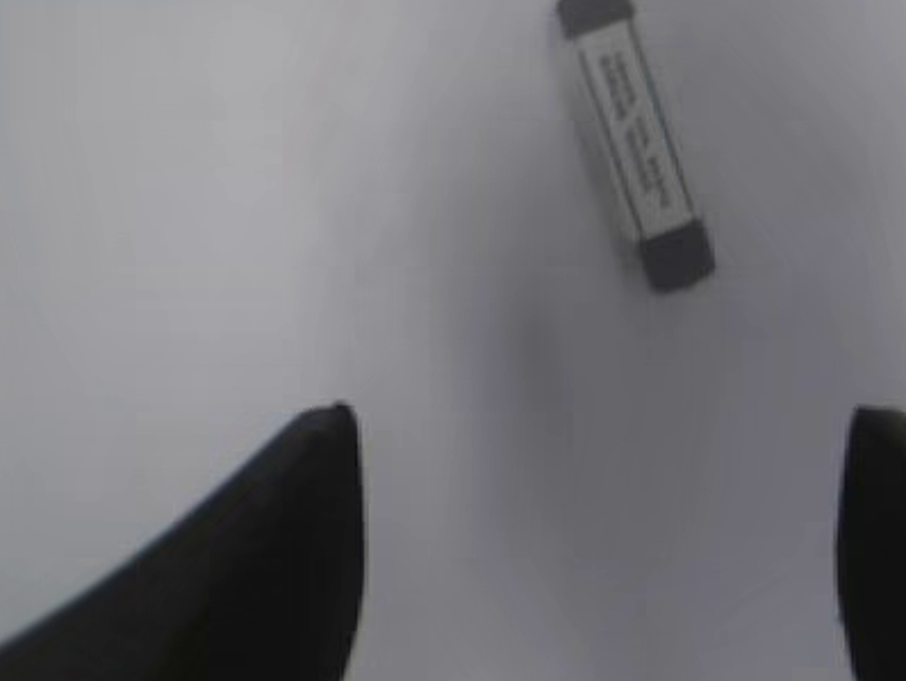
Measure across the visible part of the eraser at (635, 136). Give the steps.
Real span: about 1.5 cm
Edges: (601, 147), (668, 126)
Span in pixels = sqrt((668 - 601)^2 + (147 - 126)^2) = 70 px
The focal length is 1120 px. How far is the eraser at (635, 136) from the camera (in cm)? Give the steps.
Depth = focal length * real span / span in pixels = 1120 * 1.5 / 70 = 24.0 cm
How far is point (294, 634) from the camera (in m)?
0.10
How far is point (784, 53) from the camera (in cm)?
24.4
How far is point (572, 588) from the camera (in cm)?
25.6
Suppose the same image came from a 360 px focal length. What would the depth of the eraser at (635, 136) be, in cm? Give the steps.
Depth = focal length * real span / span in pixels = 360 * 1.5 / 70 = 7.7 cm
